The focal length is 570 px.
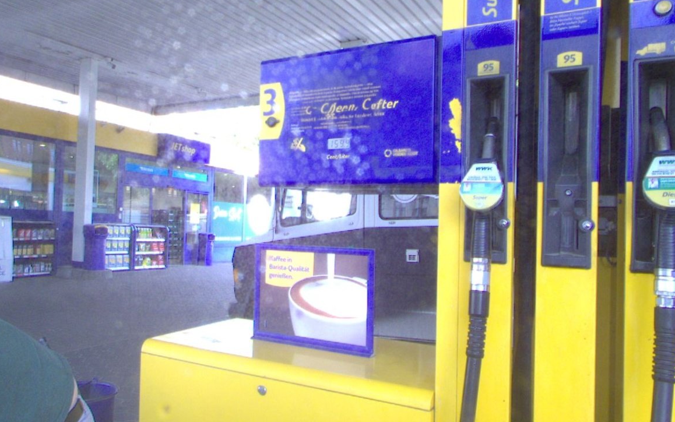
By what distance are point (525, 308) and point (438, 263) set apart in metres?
0.79

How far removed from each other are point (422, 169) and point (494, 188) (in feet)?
0.63

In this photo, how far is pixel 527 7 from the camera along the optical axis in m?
1.41

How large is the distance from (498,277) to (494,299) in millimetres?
195

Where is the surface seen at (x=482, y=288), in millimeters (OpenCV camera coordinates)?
(1266, 655, 5265)

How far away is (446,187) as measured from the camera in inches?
48.5

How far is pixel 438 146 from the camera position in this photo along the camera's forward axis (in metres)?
1.23

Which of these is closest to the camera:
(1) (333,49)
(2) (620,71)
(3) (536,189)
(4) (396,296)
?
(2) (620,71)

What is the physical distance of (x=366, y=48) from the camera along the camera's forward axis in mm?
1361

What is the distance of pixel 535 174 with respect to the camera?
1204 millimetres

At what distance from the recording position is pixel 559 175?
1298mm

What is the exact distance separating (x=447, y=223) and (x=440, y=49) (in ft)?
1.42

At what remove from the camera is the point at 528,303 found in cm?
507

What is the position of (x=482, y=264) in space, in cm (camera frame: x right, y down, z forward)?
(125, 45, 522)

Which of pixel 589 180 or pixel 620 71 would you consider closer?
pixel 620 71

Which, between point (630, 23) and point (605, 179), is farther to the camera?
point (605, 179)

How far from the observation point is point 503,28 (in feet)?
3.97

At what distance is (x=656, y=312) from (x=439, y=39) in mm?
4132

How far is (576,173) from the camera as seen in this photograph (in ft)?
4.23

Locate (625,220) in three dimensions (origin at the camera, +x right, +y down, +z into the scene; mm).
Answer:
(548, 16, 1192)

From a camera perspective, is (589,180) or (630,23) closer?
(630,23)

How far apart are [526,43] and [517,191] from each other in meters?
0.33

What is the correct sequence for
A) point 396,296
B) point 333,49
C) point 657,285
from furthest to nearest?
point 396,296
point 657,285
point 333,49
